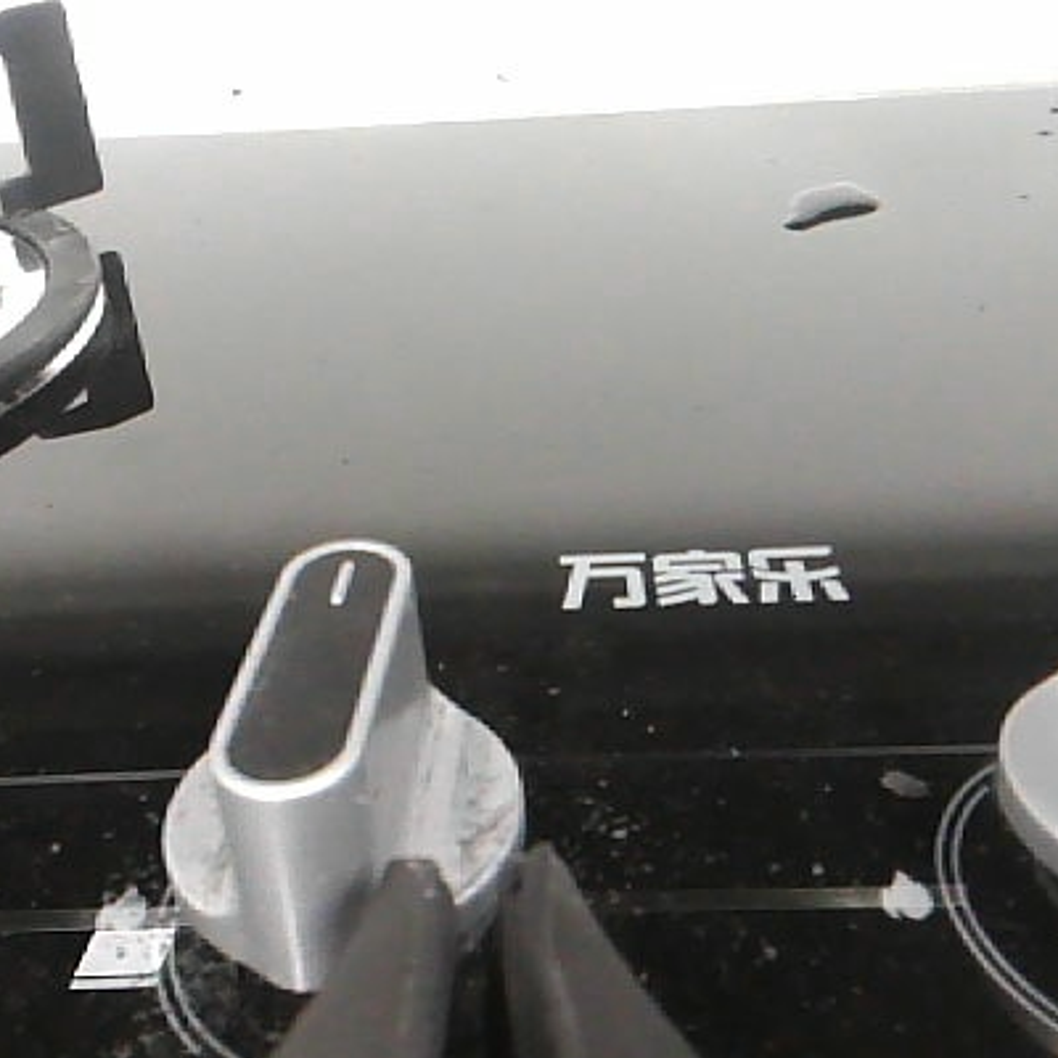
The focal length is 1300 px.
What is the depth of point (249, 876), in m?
0.138
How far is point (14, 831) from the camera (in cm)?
18.5
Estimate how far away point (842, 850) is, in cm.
17.1
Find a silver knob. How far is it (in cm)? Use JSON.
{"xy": [324, 728], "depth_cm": 13.7}
